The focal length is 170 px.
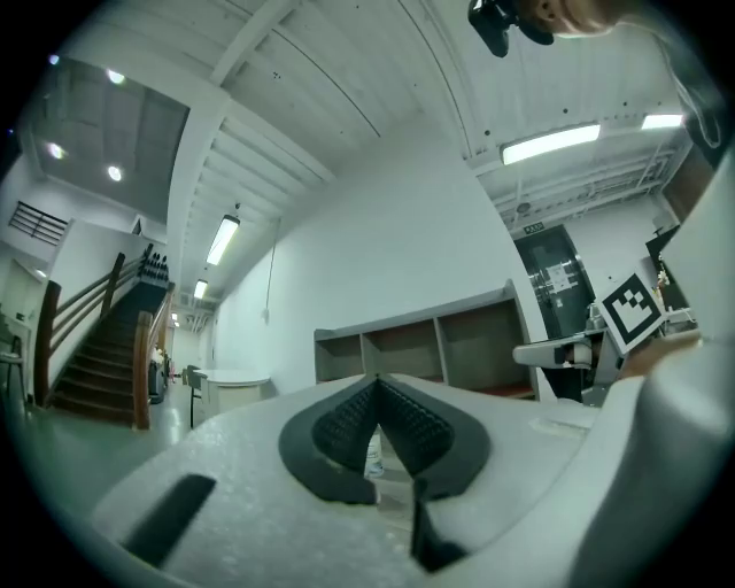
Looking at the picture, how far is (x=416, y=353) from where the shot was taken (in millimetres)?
672

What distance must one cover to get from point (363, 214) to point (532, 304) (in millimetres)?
1010

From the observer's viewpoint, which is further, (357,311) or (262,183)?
(262,183)

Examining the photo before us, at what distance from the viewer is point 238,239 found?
2.198 metres

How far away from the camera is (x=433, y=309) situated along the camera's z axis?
663 mm

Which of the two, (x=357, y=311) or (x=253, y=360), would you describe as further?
(x=253, y=360)

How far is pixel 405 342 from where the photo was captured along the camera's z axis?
708 millimetres

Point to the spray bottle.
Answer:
[373, 457]

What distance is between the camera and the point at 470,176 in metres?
0.692

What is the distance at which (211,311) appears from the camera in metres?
3.890

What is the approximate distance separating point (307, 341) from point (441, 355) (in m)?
0.891

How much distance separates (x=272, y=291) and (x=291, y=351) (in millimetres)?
717

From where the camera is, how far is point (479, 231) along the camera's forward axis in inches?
24.71

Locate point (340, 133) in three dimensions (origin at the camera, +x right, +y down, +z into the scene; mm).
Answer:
(-262, -1377, 1184)

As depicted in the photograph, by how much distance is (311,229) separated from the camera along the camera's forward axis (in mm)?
1408

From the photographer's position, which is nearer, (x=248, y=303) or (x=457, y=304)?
(x=457, y=304)

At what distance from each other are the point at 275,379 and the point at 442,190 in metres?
1.773

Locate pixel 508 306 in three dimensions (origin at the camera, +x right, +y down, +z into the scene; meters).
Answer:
(0.472, 0.048, 0.505)
